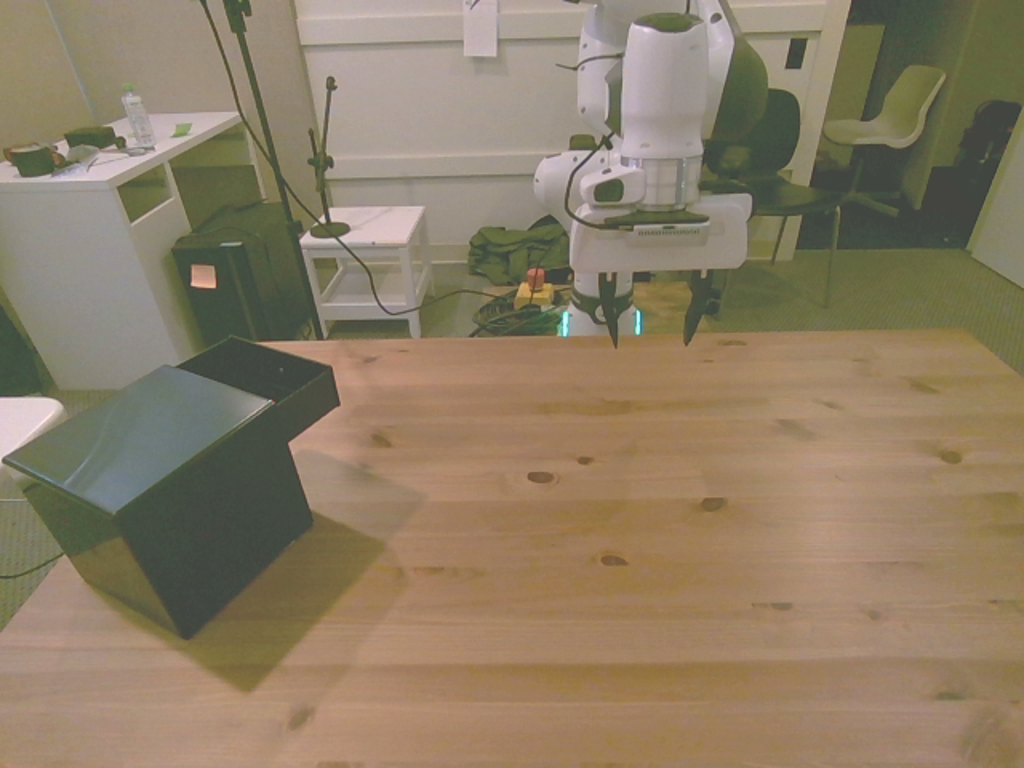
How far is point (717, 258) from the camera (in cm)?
70.0
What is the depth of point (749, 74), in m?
0.672
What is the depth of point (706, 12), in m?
0.741
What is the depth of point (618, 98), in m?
0.668
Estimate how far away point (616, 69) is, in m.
0.675
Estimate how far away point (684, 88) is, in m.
0.602
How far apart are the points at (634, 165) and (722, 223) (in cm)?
12.0
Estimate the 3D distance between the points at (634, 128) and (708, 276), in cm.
18.6
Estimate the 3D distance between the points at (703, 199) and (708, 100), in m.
0.102
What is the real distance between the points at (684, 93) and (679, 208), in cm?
11.5
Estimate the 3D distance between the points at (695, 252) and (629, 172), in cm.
11.8
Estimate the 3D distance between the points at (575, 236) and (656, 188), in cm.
10.0
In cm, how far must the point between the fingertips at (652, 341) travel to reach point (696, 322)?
5.8
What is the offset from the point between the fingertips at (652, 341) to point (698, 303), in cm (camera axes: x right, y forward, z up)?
4.6, -3.6, 4.2
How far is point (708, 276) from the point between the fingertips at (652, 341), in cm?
10.3
